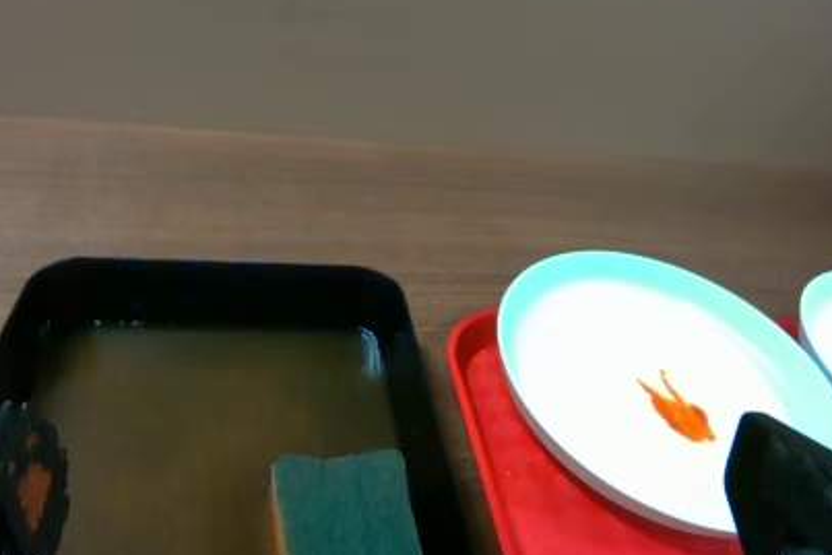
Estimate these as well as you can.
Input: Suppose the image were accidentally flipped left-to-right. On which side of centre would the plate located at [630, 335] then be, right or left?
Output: left
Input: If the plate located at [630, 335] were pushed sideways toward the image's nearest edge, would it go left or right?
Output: right
